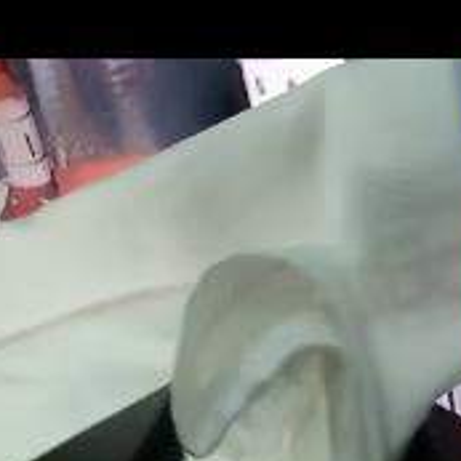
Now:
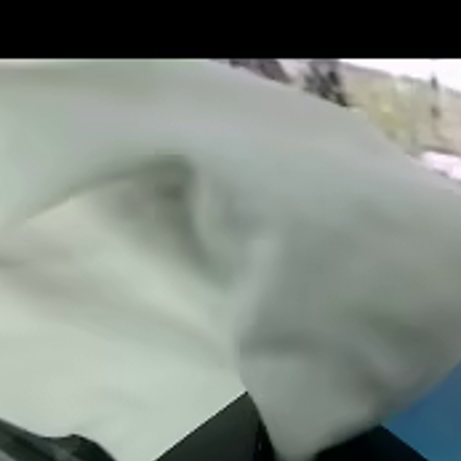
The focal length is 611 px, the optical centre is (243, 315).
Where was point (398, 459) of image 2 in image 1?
on the gripper
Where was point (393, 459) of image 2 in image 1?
on the gripper
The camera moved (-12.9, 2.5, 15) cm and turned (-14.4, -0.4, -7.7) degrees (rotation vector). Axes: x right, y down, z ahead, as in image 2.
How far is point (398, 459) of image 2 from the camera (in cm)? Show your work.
In image 1: it moves with the camera, so can't triangulate
Depth ≈ 12.3 cm
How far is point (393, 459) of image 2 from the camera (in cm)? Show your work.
In image 1: it moves with the camera, so can't triangulate
Depth ≈ 12.2 cm
